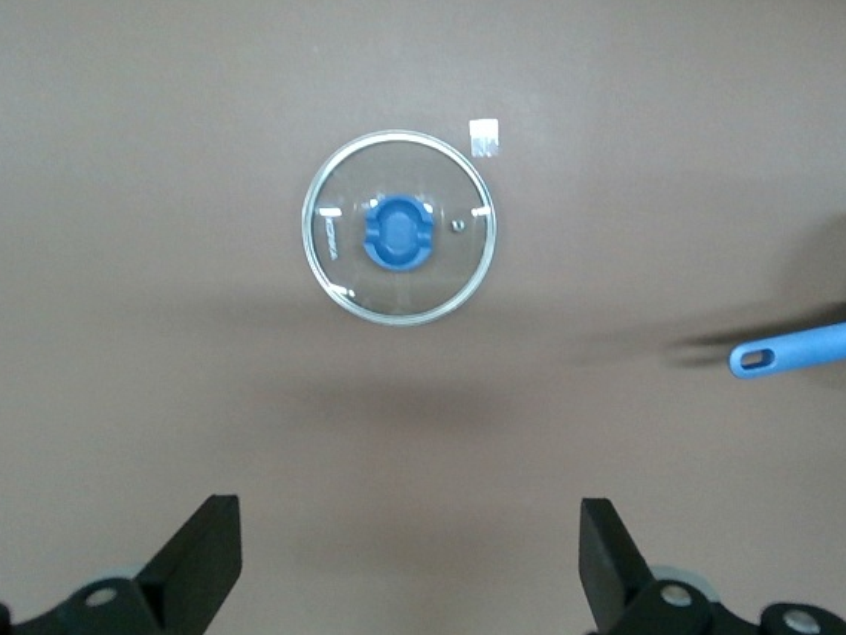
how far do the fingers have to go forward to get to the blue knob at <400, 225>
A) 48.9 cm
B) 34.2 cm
B

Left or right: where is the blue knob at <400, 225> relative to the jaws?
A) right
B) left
B

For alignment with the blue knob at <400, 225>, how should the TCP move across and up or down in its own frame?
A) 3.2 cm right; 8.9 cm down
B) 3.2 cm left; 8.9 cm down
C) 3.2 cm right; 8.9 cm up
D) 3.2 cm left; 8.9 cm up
D

